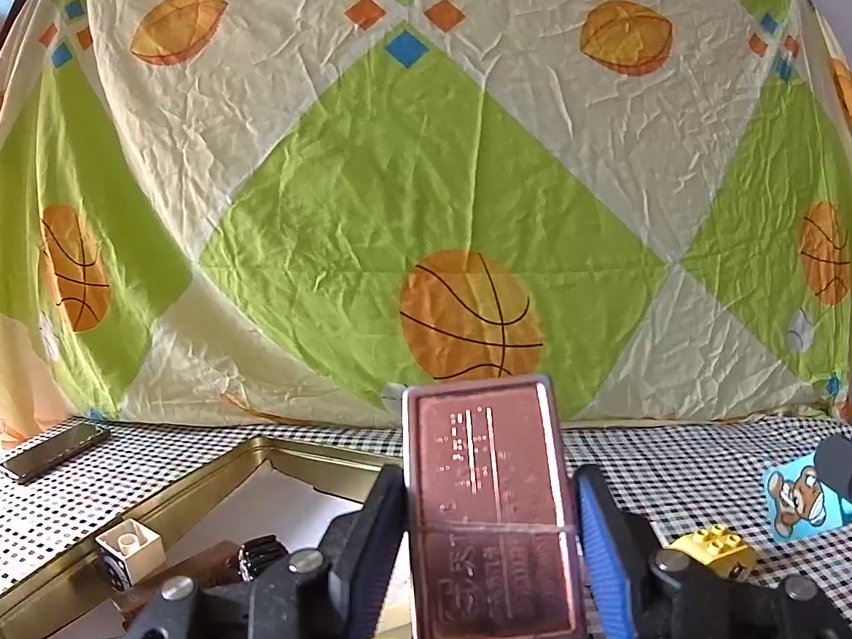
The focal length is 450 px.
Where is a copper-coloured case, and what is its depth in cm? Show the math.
Position in the image: (491, 500)
Endpoints: (409, 522), (575, 509)
Apparent span = sqrt((575 - 409)^2 + (522 - 509)^2) = 167 px
Real span ≈ 4.1 cm
Depth = focal length * real span / apparent span = 450 * 4.1 / 167 = 11.0 cm
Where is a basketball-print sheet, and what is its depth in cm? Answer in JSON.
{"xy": [313, 151], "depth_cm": 39.1}
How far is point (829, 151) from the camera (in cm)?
49.4
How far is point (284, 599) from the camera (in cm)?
6.4
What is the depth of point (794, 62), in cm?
45.8
